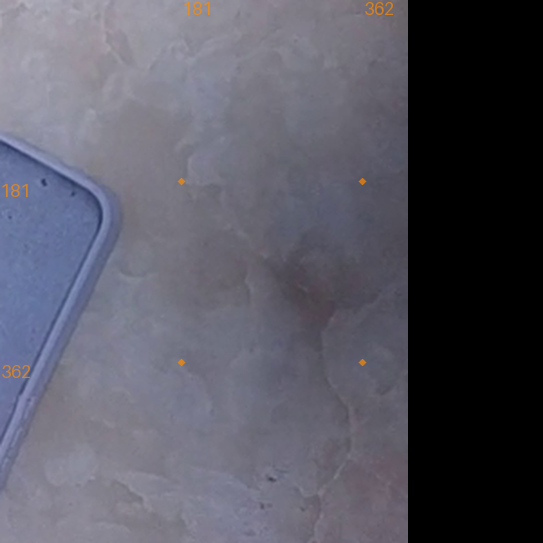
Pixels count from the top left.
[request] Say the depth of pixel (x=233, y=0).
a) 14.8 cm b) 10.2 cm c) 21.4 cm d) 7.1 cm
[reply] c
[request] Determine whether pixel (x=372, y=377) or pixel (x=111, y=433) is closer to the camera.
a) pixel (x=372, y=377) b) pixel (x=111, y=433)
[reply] a
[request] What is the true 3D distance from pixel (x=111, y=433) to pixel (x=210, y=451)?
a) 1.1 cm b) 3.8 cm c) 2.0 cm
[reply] b
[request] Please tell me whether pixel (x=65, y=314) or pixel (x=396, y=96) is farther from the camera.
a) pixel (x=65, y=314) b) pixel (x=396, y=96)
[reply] a
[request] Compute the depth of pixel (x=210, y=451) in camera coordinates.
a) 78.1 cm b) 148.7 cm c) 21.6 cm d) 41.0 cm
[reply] c
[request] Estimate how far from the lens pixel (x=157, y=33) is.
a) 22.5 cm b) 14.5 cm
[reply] a
